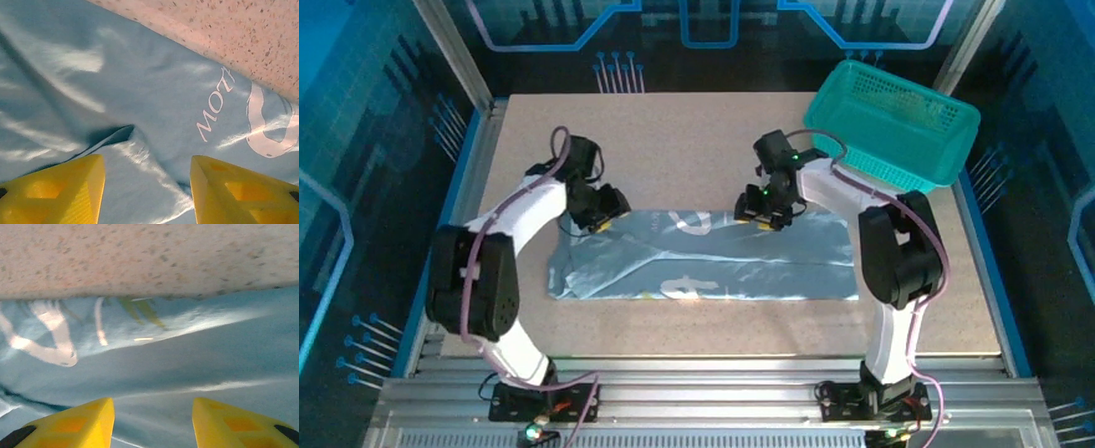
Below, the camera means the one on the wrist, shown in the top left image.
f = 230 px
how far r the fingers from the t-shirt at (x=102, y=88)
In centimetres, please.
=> roughly 6.4 centimetres
